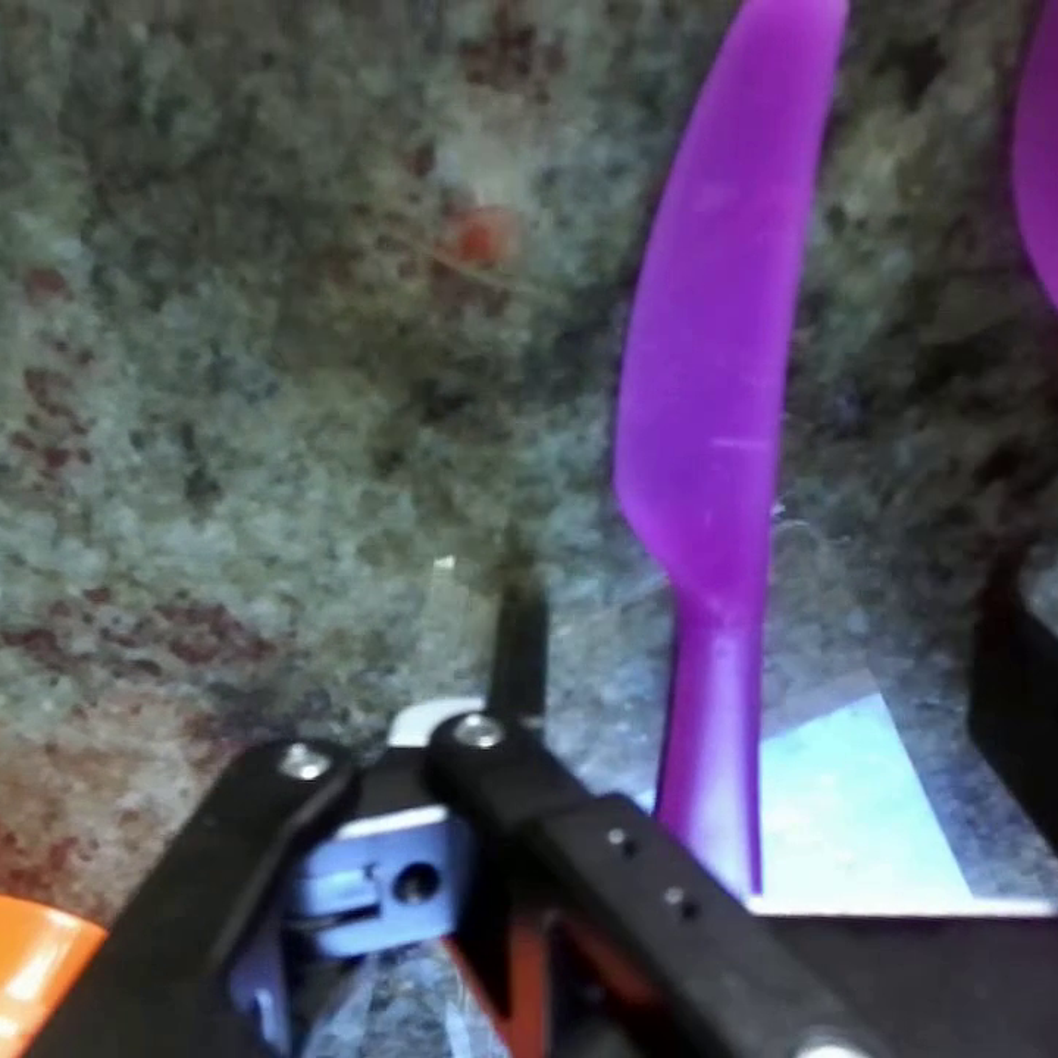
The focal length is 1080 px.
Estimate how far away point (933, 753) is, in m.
0.175
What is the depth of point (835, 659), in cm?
16.7
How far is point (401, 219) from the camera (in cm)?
13.9
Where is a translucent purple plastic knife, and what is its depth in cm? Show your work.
Position in the image: (717, 288)
Endpoints: (617, 430), (778, 446)
Apparent size = √((778 - 617)² + (446 - 430)²) = 162 px
Real size ≈ 2.1 cm
Depth = focal length · real size / apparent size = 1080 · 2.1 / 162 = 14.0 cm
